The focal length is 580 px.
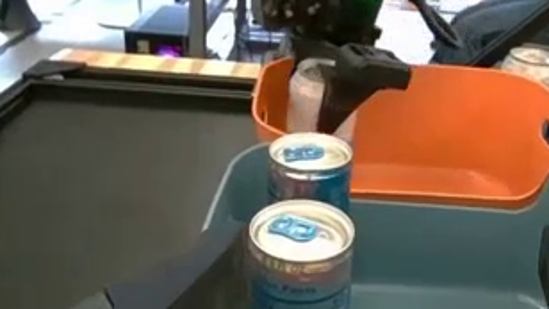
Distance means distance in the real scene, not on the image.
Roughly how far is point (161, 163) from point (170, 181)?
0.122 ft

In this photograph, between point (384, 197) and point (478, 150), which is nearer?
point (384, 197)

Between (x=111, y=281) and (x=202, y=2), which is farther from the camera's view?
(x=202, y=2)

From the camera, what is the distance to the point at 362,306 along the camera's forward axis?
432mm

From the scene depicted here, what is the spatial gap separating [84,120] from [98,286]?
1.016 ft

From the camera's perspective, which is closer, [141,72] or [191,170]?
[191,170]

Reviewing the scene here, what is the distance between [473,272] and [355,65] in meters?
0.186

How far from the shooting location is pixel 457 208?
1.389ft

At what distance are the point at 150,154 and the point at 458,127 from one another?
334mm

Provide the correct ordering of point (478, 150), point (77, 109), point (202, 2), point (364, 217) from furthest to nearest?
point (202, 2) > point (77, 109) > point (478, 150) > point (364, 217)

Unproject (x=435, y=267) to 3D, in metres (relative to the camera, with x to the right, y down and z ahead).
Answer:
(0.127, 0.088, 0.442)

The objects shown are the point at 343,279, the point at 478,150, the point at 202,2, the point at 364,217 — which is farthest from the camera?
the point at 202,2

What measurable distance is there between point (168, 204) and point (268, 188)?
0.205m

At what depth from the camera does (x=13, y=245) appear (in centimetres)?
50.4

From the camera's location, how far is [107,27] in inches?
144.97

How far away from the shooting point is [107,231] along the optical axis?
0.522 metres

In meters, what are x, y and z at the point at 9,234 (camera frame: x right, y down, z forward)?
(-0.222, 0.068, 0.516)

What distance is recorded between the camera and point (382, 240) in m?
0.438

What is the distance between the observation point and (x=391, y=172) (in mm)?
606

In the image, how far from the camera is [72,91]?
79.1 centimetres

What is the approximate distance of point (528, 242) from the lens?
425mm

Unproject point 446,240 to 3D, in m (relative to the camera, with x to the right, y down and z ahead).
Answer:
(0.133, 0.066, 0.433)

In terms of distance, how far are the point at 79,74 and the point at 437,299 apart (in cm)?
59.0
